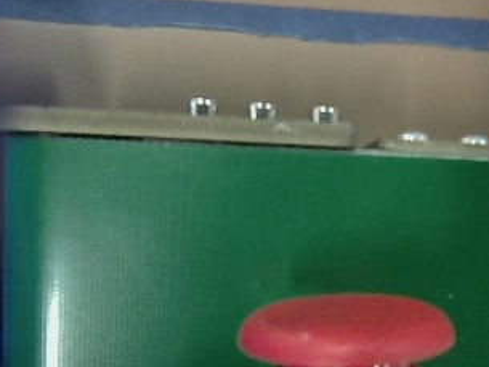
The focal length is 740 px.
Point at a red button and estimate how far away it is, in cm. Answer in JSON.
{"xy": [331, 342], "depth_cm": 13.4}
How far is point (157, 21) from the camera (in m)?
0.231
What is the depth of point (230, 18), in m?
0.232
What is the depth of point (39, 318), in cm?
16.6
